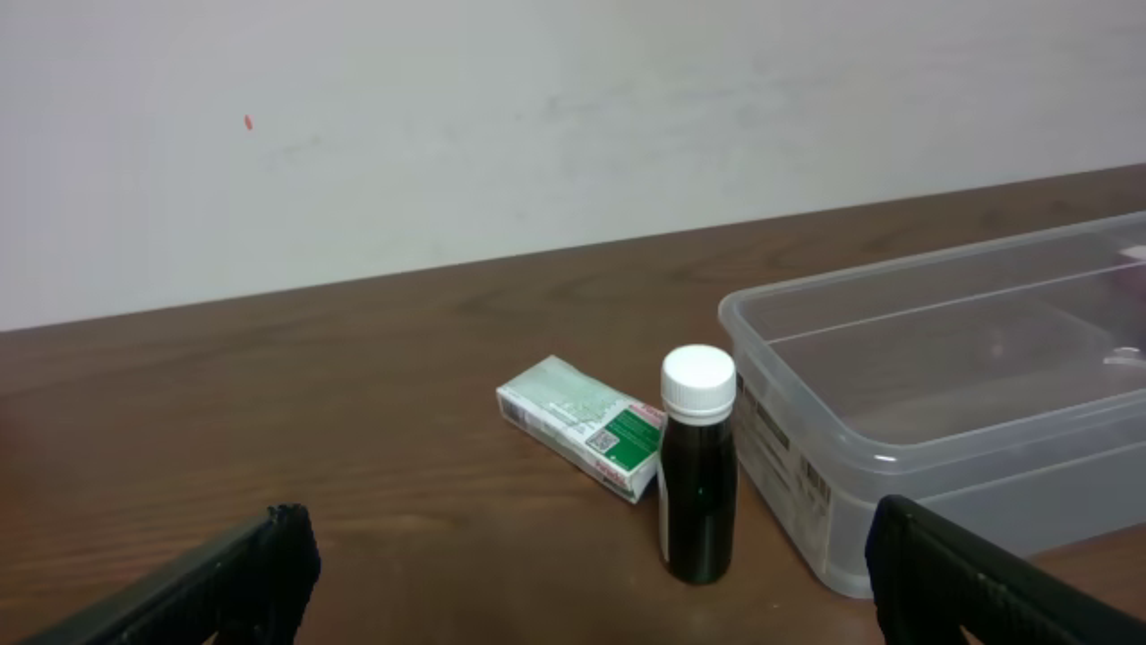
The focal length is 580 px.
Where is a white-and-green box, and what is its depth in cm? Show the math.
Position in the image: (582, 421)
Opposite edges: (561, 454), (608, 386)
Size in pixels = √((608 - 561)² + (454 - 386)²) = 83 px
True size ≈ 4.9 cm
Distance from the camera = focal length × true size / size in pixels = 580 × 4.9 / 83 = 34.2 cm
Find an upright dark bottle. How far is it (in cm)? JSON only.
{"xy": [699, 473], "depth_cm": 24.0}
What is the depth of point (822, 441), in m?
0.220
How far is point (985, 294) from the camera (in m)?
0.349
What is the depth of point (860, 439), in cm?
21.2
